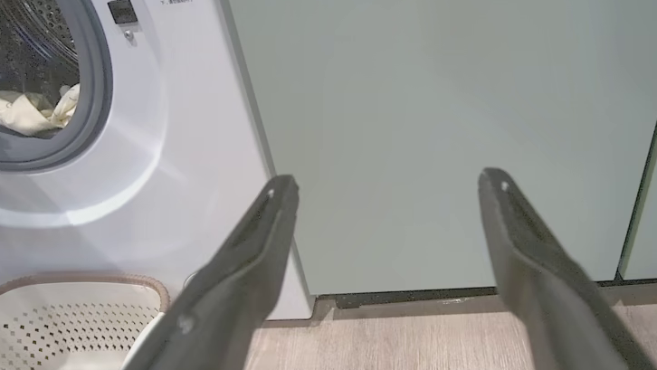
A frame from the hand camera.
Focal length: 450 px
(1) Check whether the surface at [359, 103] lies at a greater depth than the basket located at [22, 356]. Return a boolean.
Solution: false
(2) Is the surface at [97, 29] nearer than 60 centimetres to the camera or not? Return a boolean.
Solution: true
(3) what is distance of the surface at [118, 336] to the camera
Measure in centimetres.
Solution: 68.3 centimetres
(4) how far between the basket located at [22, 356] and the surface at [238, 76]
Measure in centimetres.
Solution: 55.1 centimetres
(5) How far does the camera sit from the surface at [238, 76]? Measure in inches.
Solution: 17.0 inches
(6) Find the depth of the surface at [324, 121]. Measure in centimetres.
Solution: 45.1 centimetres
